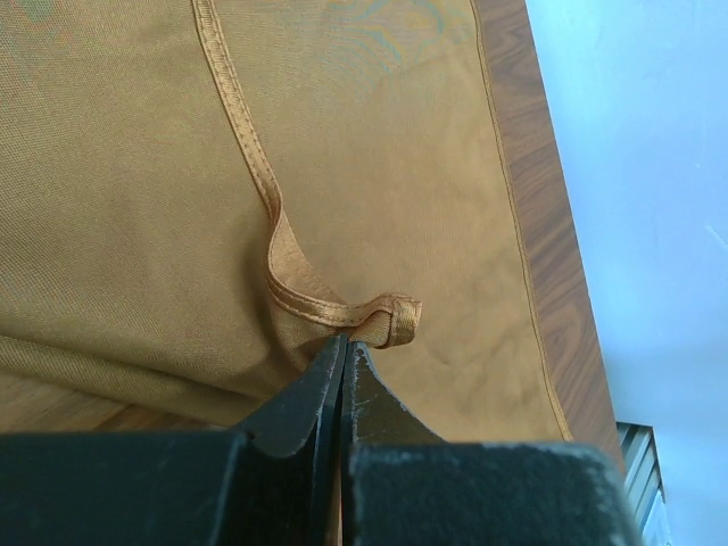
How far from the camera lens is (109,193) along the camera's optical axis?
0.443 ft

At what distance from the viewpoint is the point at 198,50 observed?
155 mm

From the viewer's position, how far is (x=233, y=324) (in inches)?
6.34

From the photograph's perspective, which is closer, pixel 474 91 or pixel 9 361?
pixel 9 361

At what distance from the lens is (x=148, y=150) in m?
0.143

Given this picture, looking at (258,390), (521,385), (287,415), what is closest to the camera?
(287,415)

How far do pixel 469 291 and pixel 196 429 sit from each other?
166 millimetres

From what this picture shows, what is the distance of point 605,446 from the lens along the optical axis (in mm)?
397

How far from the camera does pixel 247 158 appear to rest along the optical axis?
0.167 m

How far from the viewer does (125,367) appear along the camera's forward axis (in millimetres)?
136

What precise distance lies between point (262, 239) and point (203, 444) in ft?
0.466

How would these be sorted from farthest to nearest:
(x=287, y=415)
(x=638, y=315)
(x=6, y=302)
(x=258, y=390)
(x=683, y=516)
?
1. (x=683, y=516)
2. (x=638, y=315)
3. (x=258, y=390)
4. (x=6, y=302)
5. (x=287, y=415)

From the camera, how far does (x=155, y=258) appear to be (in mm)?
143

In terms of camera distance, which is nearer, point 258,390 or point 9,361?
point 9,361

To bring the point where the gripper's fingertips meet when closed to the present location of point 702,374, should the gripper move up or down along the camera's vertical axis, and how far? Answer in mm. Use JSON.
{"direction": "down", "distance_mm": 67}

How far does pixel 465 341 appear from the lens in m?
0.257

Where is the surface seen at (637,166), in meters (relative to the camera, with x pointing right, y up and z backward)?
(0.222, 0.092, -0.367)

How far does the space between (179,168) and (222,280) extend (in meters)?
0.041

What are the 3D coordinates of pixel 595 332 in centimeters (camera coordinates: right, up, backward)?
(19.8, -4.9, -38.9)

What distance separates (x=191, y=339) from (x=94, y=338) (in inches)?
1.14

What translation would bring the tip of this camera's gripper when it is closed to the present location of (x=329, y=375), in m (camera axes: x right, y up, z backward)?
(-0.002, 0.000, 0.040)

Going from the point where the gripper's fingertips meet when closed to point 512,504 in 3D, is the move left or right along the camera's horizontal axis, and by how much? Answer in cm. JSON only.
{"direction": "right", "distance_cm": 1.8}

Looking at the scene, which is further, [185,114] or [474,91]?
[474,91]

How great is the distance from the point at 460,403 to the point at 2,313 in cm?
21.0

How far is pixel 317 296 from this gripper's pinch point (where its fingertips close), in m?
0.032

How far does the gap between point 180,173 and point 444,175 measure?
14.6 centimetres

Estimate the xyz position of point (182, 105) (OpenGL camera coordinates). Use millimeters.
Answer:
(-65, 59, -150)
